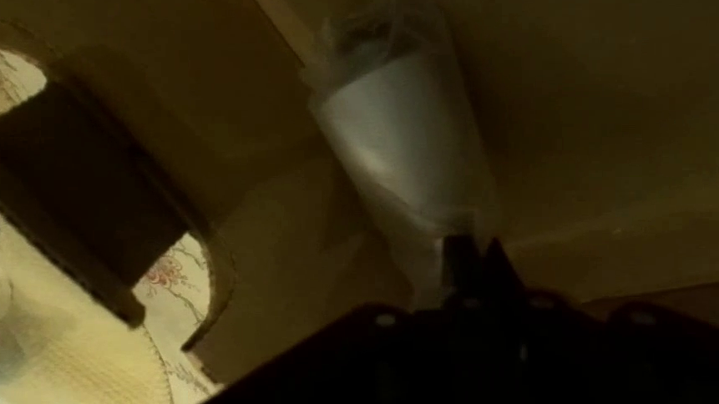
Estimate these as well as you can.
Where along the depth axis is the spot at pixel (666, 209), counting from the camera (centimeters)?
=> 18.0 centimeters.
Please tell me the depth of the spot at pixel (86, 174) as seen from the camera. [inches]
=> 5.9 inches.
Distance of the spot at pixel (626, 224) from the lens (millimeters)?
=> 189 millimeters.
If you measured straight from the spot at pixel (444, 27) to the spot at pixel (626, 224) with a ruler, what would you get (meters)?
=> 0.084 meters.
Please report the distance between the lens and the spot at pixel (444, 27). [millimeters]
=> 169 millimeters.
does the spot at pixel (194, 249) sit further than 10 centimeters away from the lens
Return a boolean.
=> True
